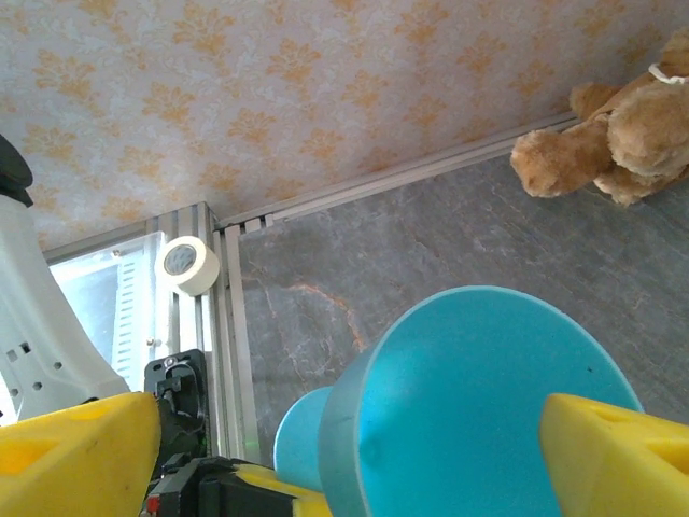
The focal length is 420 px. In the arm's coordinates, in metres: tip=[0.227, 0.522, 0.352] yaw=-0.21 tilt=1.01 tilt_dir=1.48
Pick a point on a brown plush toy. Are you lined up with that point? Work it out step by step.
Brown plush toy: at (628, 148)
Spot straight below the gripper: (389, 453)
Error right in the image ≈ 0.194 m
Error up in the image ≈ 0.230 m
Image right, in the arm's axes = (cos(yaw), sin(yaw)) = (cos(-0.21), sin(-0.21)) = (0.978, -0.208)
Image up, in the arm's axes = (-sin(yaw), cos(yaw)) = (0.208, 0.978)
Move = error right × image right + error up × image up = 0.194 × (0.978, -0.208) + 0.230 × (0.208, 0.978) = (0.238, 0.185) m
New position = tip + move = (0.227, 0.522) + (0.238, 0.185) = (0.465, 0.707) m
Distance to move = √(0.238² + 0.185²) = 0.301 m
Lined up (within 0.02 m)? 0.301 ≥ 0.02, so no
